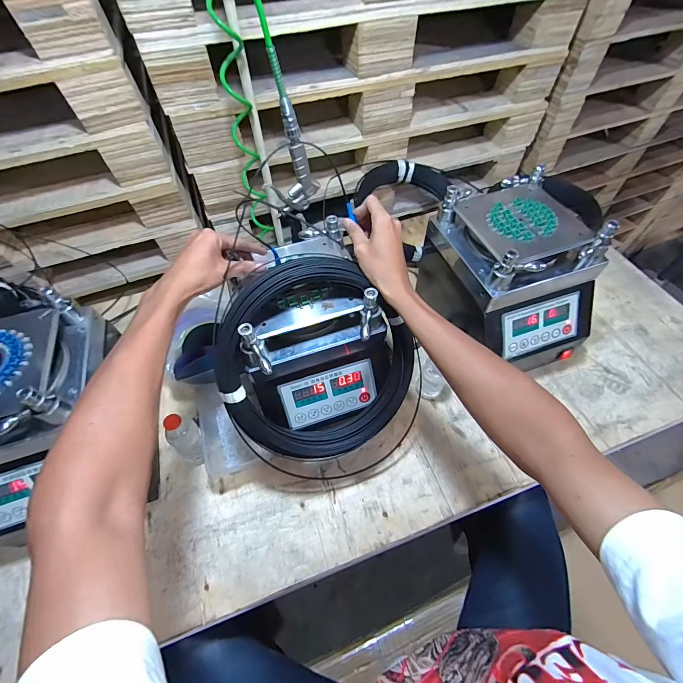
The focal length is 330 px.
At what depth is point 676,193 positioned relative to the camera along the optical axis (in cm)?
158.9

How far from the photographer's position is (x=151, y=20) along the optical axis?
23.50 inches

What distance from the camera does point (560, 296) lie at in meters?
0.592

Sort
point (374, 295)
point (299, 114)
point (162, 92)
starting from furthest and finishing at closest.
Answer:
point (299, 114)
point (162, 92)
point (374, 295)

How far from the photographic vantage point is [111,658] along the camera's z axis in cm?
18.5

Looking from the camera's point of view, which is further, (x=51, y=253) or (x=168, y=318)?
(x=51, y=253)

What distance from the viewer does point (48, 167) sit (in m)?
0.813

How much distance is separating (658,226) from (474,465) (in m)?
2.067

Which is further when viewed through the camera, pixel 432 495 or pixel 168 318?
pixel 432 495

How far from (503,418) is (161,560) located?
1.894ft

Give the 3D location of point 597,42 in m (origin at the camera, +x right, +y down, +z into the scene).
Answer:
(0.659, -0.770, 0.858)

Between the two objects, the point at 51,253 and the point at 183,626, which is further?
the point at 51,253

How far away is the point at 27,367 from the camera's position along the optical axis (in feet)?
1.470

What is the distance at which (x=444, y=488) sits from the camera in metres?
0.592

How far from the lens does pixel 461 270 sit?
590 mm

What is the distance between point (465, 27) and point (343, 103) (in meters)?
0.353

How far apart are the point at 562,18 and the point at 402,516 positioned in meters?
1.183

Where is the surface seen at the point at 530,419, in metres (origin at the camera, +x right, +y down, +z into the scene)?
(0.193, 0.079, 0.340)

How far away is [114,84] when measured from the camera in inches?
25.38

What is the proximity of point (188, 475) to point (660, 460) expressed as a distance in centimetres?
166.0

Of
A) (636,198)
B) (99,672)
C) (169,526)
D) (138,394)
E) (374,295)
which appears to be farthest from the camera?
(636,198)

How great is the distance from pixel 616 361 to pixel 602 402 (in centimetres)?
11.7

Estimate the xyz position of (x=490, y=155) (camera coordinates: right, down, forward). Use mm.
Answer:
(463, -579, 1039)
